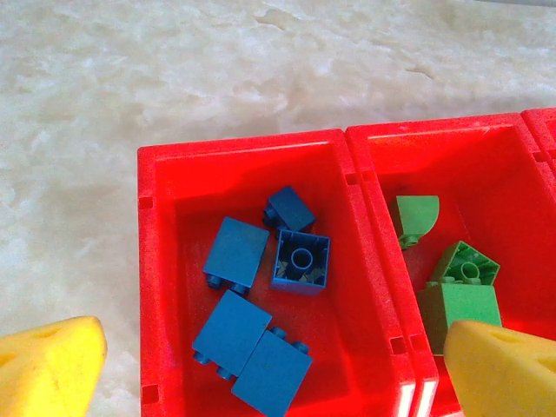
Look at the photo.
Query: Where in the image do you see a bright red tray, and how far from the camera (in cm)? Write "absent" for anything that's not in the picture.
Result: (157,261), 16.5 cm
